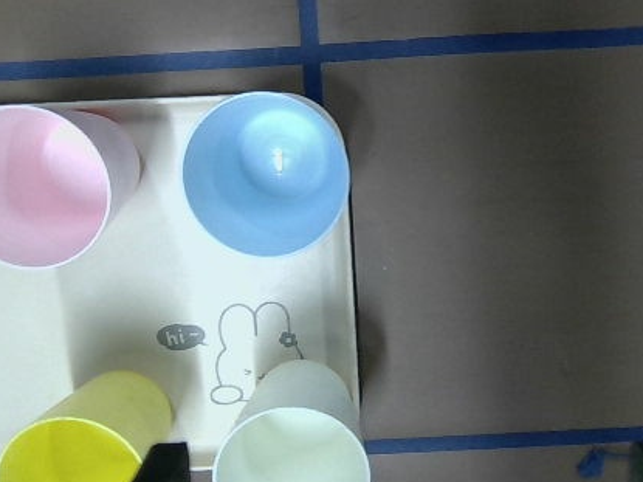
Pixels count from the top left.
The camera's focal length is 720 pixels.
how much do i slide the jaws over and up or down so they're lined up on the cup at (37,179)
left 7.4 inches / up 1.6 inches
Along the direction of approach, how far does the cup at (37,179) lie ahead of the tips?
9.1 inches
